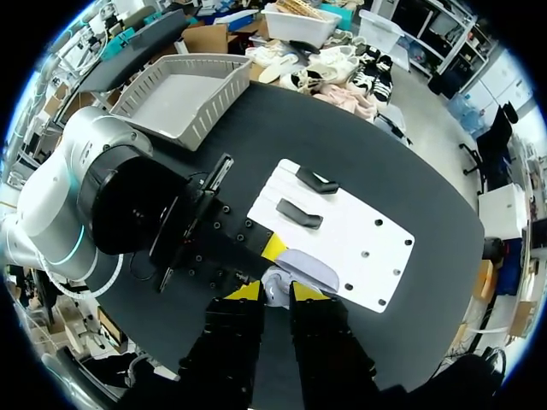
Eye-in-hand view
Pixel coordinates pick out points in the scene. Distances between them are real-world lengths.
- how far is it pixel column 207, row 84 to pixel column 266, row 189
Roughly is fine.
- About 0.34 m.
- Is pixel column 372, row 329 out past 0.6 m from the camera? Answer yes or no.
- No.
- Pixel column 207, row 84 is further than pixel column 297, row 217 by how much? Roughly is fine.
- About 0.09 m.
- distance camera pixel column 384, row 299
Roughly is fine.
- About 0.26 m.
